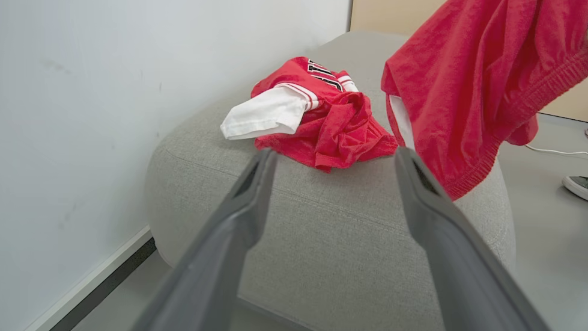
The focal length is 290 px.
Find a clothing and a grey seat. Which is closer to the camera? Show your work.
Clothing: at (497, 53), depth ≈ 21.1 cm
Grey seat: at (336, 276), depth ≈ 36.4 cm
Compare the depths: 21.1 < 36.4
Answer: clothing
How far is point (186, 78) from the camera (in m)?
0.63
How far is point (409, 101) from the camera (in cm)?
26.2
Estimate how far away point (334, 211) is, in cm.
36.3
